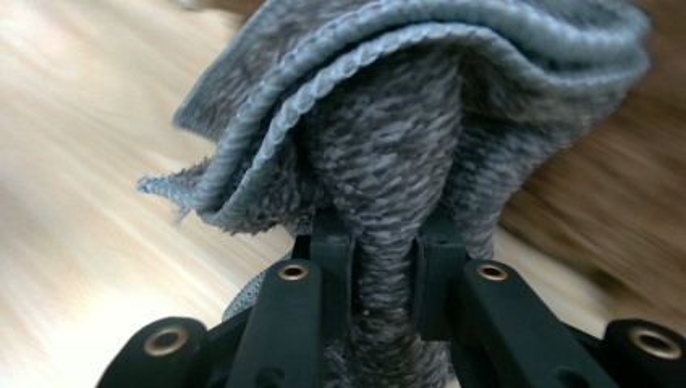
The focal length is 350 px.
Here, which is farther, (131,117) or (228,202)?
(131,117)

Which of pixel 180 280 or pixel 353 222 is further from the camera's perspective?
pixel 180 280

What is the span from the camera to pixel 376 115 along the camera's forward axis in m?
0.071

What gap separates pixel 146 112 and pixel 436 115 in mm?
196

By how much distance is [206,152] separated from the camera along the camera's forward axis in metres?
0.195

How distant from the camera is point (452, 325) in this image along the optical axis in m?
0.075

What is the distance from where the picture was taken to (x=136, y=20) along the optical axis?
0.247 meters

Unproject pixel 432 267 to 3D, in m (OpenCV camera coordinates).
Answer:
(0.020, 0.016, 0.076)

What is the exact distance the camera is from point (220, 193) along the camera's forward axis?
8.5 cm

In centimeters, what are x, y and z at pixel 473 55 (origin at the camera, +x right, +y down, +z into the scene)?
(2.6, -2.8, 7.0)

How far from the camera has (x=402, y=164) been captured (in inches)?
2.93

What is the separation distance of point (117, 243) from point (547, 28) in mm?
192

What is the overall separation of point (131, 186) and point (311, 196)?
143 mm

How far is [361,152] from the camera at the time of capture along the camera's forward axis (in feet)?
0.243

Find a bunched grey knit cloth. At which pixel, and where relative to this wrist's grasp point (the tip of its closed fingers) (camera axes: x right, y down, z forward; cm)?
(387,146), offset (0.1, -1.6, -4.0)

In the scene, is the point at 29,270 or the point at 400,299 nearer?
the point at 400,299

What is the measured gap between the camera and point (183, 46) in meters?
0.234

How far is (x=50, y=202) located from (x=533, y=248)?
24.6cm
